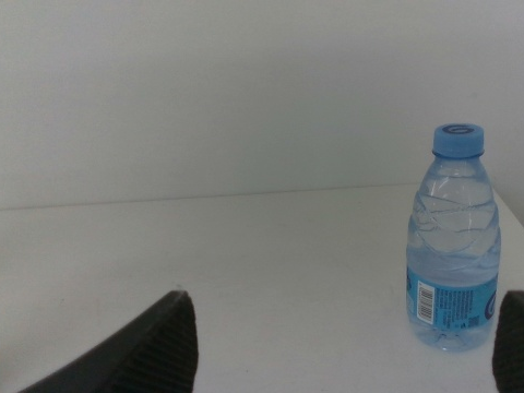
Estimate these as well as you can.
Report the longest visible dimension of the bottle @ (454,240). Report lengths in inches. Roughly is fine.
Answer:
6 inches.
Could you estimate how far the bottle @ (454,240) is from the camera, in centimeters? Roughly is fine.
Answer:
34 centimeters.
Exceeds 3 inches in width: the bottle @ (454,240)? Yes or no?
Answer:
No.
